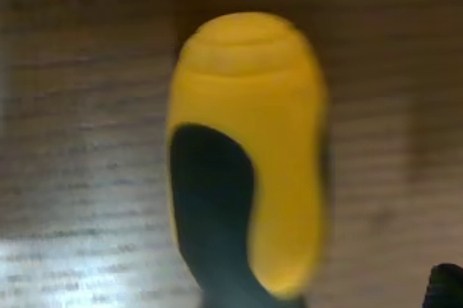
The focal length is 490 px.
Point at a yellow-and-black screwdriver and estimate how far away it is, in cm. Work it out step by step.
Pixel: (248, 96)
Opposite edges: (171, 202), (326, 204)
Size in the image = √((326 − 171)² + (204 − 202)²) = 155 px
True size ≈ 2.6 cm
Depth = focal length × true size ÷ size in the image = 490 × 2.6 ÷ 155 = 8.2 cm
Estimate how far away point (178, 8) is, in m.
0.098
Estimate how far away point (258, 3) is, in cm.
9.9
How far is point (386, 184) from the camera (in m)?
0.114
